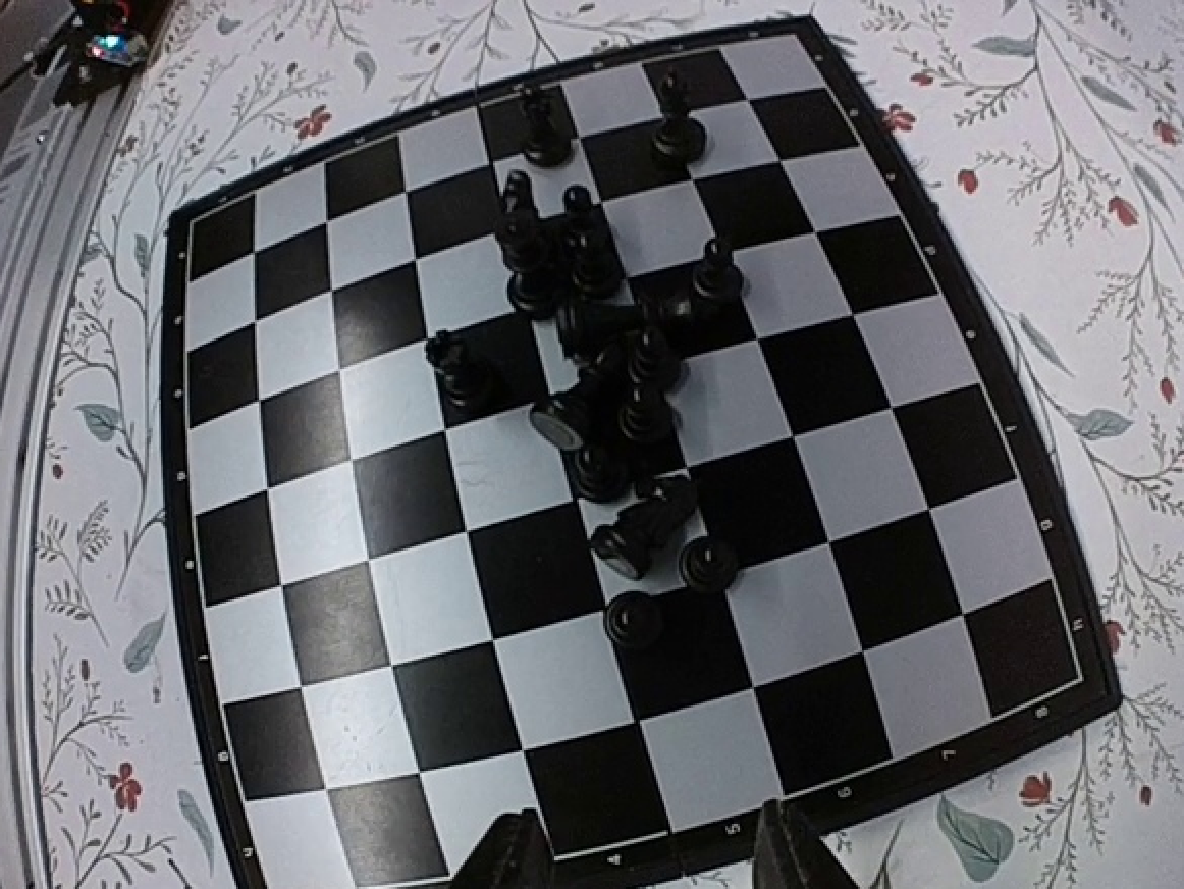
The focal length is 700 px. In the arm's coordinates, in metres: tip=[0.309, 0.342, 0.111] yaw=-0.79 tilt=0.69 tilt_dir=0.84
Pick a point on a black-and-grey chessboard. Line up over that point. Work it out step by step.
Black-and-grey chessboard: at (404, 671)
Spot straight below the gripper: (660, 759)
Gap right in the picture ≈ -0.072 m
Gap up in the picture ≈ 0.023 m
Picture right, in the arm's axes = (cos(yaw), sin(yaw)) = (cos(-0.79), sin(-0.79)) = (0.704, -0.710)
Picture up, in the arm's axes = (-sin(yaw), cos(yaw)) = (0.710, 0.704)
Move = gap right × picture right + gap up × picture up = -0.072 × (0.704, -0.710) + 0.023 × (0.710, 0.704) = (-0.034, 0.067) m
Goal = tip + move = (0.309, 0.342) + (-0.034, 0.067) = (0.275, 0.409) m
Length of the move = √((-0.034)² + 0.067²) = 0.075 m
Lined up before moving (within 0.02 m)? 0.075 ≥ 0.02, so no
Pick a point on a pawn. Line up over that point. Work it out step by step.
Pawn: at (644, 419)
Spot straight below the gripper: (660, 759)
Gap right in the picture ≈ -0.002 m
Gap up in the picture ≈ 0.089 m
Picture right, in the arm's axes = (cos(yaw), sin(yaw)) = (cos(-0.79), sin(-0.79)) = (0.704, -0.710)
Picture up, in the arm's axes = (-sin(yaw), cos(yaw)) = (0.710, 0.704)
Move = gap right × picture right + gap up × picture up = -0.002 × (0.704, -0.710) + 0.089 × (0.710, 0.704) = (0.062, 0.064) m
Goal = tip + move = (0.309, 0.342) + (0.062, 0.064) = (0.371, 0.406) m
Length of the move = √(0.062² + 0.064²) = 0.089 m
Lined up before moving (within 0.02 m)? 0.089 ≥ 0.02, so no
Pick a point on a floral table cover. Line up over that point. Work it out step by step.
Floral table cover: at (1093, 141)
Spot straight below the gripper: (660, 759)
Gap right in the picture ≈ 0.198 m
Gap up in the picture ≈ 0.227 m
Picture right, in the arm's axes = (cos(yaw), sin(yaw)) = (cos(-0.79), sin(-0.79)) = (0.704, -0.710)
Picture up, in the arm's axes = (-sin(yaw), cos(yaw)) = (0.710, 0.704)
Move = gap right × picture right + gap up × picture up = 0.198 × (0.704, -0.710) + 0.227 × (0.710, 0.704) = (0.301, 0.019) m
Goal = tip + move = (0.309, 0.342) + (0.301, 0.019) = (0.610, 0.361) m
Length of the move = √(0.301² + 0.019²) = 0.302 m
Lined up before moving (within 0.02 m)? 0.302 ≥ 0.02, so no
